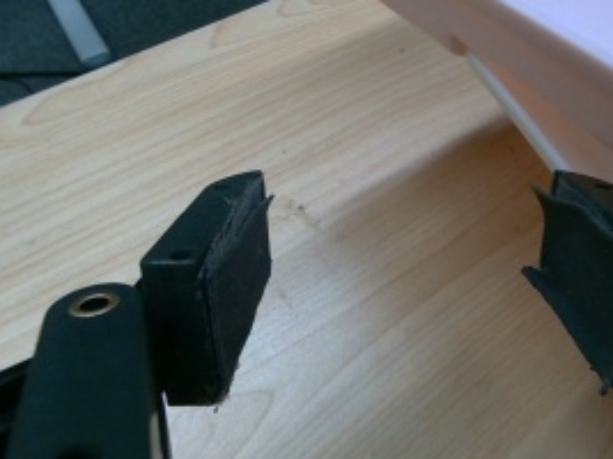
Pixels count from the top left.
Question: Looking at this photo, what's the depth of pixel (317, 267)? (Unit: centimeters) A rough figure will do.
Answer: Roughly 19 cm from the viewpoint.

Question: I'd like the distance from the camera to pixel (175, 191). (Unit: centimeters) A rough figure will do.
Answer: 21 cm or so.

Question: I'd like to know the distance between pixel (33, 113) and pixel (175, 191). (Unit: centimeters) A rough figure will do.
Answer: Roughly 8 cm.

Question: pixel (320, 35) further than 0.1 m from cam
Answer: Yes

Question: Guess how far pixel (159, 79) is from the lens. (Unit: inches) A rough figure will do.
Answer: I'd estimate 10 in.

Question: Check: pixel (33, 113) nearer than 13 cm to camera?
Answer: No

